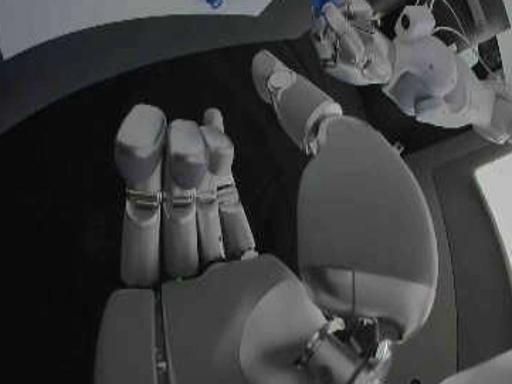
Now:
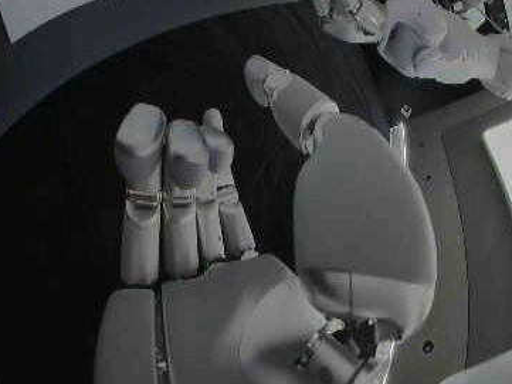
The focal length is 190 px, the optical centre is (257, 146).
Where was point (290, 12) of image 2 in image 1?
[289, 47]
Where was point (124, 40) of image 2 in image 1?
[119, 66]
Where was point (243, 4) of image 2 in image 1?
[240, 41]
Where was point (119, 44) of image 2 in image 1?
[115, 70]
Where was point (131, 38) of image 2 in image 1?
[126, 65]
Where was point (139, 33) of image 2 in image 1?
[135, 61]
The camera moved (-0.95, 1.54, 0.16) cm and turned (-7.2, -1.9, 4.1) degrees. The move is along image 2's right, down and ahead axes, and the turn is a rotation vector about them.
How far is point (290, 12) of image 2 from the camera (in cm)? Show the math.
In image 1: (289, 47)
Lens distortion: too large to triangulate
Depth ≈ 120.6 cm
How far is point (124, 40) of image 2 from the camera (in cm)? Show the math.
In image 1: (119, 66)
Lens distortion: too large to triangulate
Depth ≈ 21.9 cm
